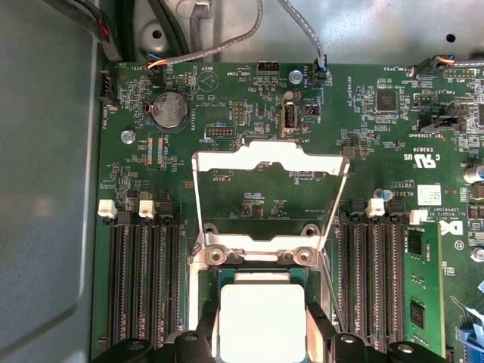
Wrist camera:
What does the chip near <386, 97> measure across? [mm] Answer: 11 millimetres
